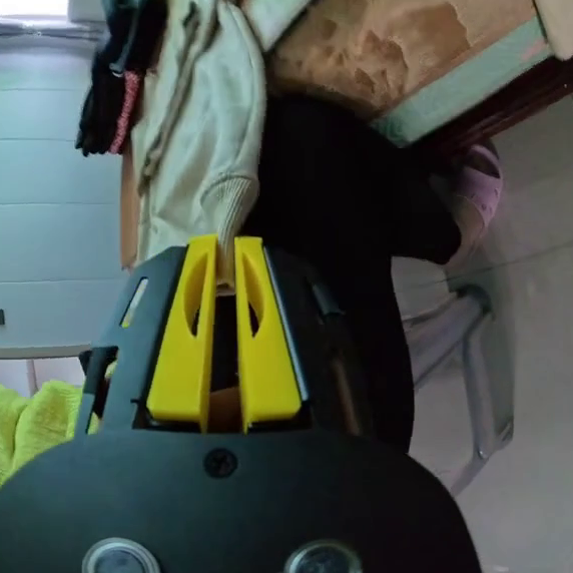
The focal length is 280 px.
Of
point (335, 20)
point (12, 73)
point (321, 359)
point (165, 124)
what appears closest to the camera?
point (321, 359)

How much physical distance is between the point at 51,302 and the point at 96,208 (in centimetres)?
61.2

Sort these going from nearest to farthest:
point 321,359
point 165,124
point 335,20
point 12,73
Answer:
point 321,359, point 335,20, point 165,124, point 12,73

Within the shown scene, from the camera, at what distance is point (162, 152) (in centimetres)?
41.9

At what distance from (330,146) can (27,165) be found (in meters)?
1.863

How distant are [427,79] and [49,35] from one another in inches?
99.93

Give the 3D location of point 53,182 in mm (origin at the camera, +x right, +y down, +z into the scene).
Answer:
(-1350, -593, 1184)

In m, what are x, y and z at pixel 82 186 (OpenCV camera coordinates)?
(-1.200, -0.583, 1.296)

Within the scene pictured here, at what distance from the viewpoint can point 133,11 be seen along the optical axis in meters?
0.424

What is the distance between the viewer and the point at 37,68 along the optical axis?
1037mm

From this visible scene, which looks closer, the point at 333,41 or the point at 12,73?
the point at 333,41

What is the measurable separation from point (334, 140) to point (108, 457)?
0.247 metres

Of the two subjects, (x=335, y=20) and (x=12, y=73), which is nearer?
(x=335, y=20)

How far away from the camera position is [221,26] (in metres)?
0.222

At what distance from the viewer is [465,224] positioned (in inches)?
17.06

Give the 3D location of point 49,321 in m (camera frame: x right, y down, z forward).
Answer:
(-1.247, 0.224, 1.142)

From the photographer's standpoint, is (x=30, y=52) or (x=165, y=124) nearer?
(x=165, y=124)

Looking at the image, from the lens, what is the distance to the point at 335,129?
22.2 centimetres

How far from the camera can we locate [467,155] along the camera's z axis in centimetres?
41.8

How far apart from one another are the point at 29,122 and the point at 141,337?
210.7 cm

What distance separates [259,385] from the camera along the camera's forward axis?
0.224 feet

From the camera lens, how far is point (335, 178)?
0.209m

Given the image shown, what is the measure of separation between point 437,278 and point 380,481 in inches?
22.46
